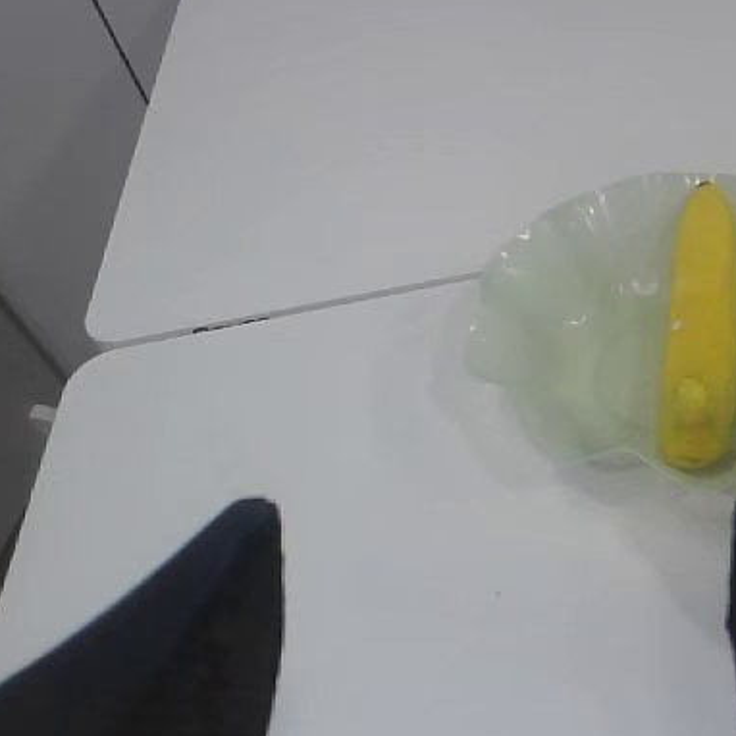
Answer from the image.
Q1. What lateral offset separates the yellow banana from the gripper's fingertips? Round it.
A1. Around 0.11 m to the right.

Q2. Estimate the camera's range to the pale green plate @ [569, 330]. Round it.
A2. The pale green plate sits about 0.54 m away.

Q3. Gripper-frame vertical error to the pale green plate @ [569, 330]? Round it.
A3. The gripper should go 0.13 m down.

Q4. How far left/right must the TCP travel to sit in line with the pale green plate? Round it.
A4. Estimate: 0.04 m to the right.

